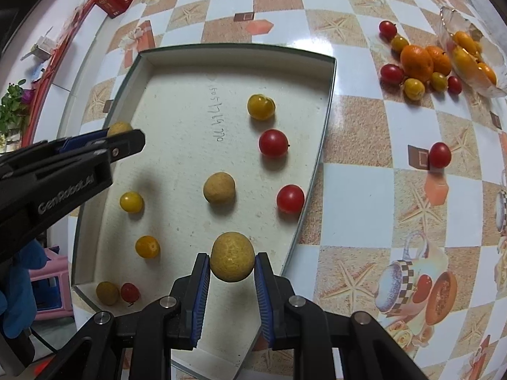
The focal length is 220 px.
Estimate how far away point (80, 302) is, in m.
0.24
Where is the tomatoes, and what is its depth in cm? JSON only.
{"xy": [273, 142], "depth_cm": 15.5}
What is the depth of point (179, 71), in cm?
20.9
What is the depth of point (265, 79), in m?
0.18
